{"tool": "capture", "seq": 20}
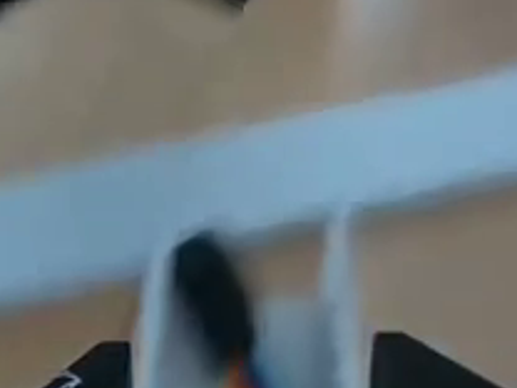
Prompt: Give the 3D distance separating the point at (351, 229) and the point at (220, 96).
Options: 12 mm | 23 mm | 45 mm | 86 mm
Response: 86 mm

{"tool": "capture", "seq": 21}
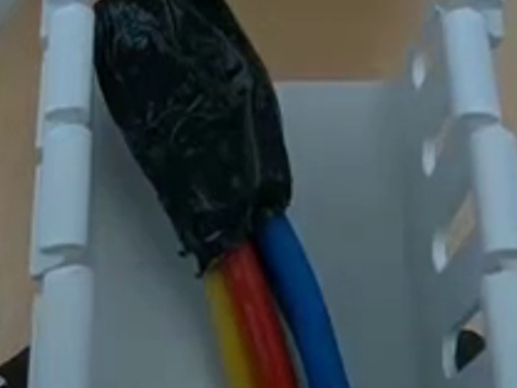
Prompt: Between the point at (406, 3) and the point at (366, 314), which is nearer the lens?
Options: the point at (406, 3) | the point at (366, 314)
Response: the point at (366, 314)

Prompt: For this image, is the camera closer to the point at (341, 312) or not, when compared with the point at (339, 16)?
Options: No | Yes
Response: Yes

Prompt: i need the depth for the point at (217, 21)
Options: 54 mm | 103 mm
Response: 103 mm

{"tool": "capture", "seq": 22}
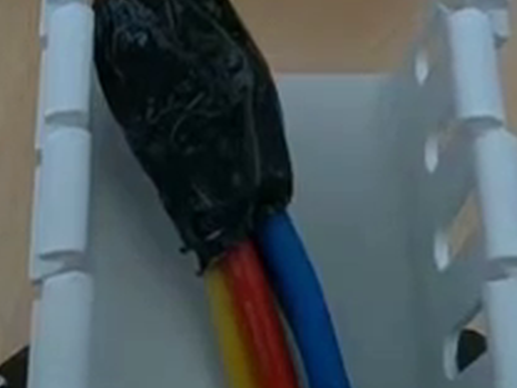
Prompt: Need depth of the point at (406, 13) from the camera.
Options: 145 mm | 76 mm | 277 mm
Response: 145 mm

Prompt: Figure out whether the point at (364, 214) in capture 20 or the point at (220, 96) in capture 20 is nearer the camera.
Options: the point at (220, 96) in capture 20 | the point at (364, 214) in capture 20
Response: the point at (364, 214) in capture 20

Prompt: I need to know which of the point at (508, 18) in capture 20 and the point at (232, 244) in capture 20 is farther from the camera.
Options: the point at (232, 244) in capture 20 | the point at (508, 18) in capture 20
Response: the point at (508, 18) in capture 20

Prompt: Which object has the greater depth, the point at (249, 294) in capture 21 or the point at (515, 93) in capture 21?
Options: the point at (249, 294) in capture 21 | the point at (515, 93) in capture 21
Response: the point at (515, 93) in capture 21

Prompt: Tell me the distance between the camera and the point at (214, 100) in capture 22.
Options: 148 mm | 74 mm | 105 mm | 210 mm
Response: 105 mm

